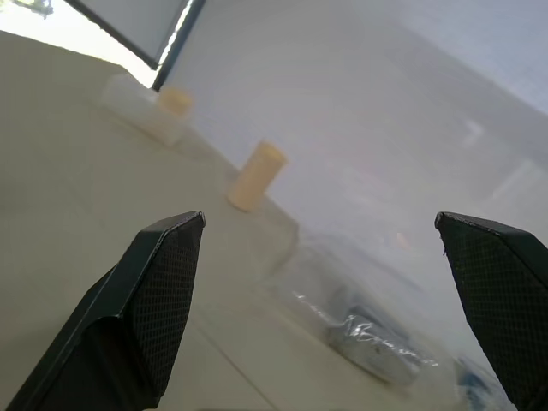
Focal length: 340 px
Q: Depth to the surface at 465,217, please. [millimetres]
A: roughly 95 millimetres
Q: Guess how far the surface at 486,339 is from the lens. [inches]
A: roughly 3.1 inches
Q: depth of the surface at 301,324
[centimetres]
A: roughly 42.1 centimetres
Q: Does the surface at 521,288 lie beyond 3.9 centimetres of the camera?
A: yep
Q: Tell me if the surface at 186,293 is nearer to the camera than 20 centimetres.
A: yep
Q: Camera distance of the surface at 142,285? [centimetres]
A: roughly 6.4 centimetres
